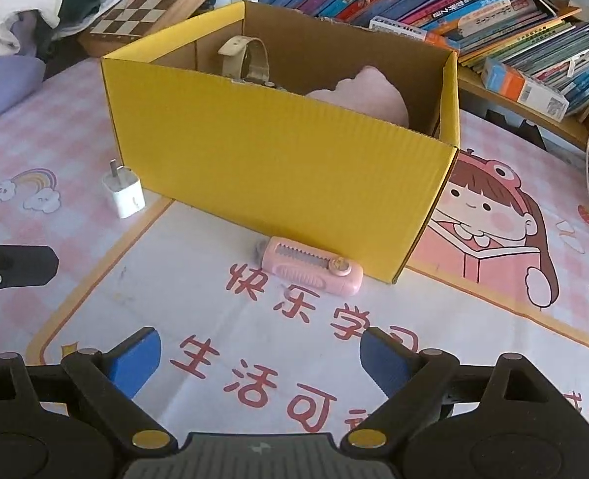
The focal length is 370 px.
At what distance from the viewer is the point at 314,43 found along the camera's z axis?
350 mm

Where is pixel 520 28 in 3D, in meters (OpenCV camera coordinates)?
(0.362, -0.326, 0.424)

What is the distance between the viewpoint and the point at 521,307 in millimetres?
254

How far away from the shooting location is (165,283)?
0.234m

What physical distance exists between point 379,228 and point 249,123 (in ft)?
0.327

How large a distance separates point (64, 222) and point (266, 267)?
0.171 meters

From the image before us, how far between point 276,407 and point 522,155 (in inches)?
17.62

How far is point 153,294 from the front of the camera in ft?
0.743

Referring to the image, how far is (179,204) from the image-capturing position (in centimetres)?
28.3

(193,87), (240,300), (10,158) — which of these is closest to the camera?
(193,87)

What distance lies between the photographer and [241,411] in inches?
7.27

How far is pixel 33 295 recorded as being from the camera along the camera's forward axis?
0.209 meters

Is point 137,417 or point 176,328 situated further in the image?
point 176,328

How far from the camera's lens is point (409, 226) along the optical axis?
0.212 m

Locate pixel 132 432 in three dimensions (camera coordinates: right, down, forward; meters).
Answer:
(-0.027, 0.034, 0.053)

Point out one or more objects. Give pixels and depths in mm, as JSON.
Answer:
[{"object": "small pink gadget", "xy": [312, 267], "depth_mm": 239}, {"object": "beige watch strap", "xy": [231, 65], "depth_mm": 332}]

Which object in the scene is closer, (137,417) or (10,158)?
(137,417)

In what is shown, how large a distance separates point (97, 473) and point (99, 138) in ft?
1.220
